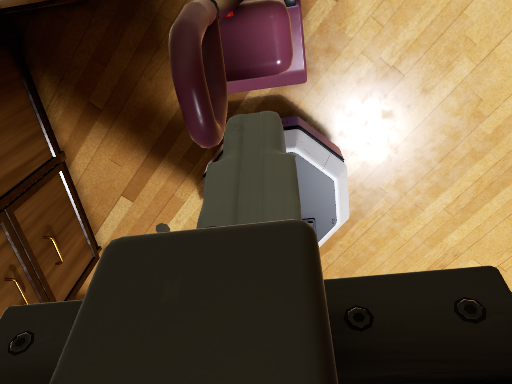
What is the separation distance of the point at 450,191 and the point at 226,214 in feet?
5.406

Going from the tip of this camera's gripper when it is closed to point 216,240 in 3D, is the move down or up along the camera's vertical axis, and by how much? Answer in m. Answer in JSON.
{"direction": "down", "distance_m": 0.026}

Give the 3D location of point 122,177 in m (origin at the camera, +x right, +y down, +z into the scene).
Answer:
(-0.532, -0.058, 1.600)

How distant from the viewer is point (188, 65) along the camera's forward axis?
324mm

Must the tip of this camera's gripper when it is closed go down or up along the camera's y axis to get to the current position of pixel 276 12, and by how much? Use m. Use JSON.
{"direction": "up", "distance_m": 0.295}

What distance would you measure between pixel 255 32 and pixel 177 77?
0.435 metres

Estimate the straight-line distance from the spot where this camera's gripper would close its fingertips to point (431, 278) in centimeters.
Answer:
9.8

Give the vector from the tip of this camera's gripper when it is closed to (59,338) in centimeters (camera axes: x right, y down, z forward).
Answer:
(-3.7, 4.6, -8.4)

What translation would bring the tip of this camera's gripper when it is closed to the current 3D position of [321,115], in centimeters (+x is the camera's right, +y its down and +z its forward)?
(23.6, -25.7, 129.2)

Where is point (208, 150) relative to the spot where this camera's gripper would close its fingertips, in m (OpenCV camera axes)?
(-0.182, -0.139, 1.374)

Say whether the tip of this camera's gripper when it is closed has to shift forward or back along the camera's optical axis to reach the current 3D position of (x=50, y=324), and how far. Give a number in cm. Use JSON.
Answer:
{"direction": "back", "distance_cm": 8.1}

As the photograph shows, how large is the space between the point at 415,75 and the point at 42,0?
122.7cm

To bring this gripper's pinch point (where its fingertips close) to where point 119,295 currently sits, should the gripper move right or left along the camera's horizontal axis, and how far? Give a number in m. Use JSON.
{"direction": "left", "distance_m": 0.018}

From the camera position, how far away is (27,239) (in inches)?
50.38

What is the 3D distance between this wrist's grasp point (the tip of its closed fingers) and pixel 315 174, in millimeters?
1143

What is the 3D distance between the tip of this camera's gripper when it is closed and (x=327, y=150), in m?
1.182

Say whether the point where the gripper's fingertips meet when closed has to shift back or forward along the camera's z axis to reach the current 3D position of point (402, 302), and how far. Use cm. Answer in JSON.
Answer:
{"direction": "back", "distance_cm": 8.9}

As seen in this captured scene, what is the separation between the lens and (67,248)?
1.489 metres

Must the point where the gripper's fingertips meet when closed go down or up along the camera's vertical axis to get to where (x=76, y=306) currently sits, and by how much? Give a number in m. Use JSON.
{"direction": "down", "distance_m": 0.041}

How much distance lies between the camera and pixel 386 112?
4.702ft
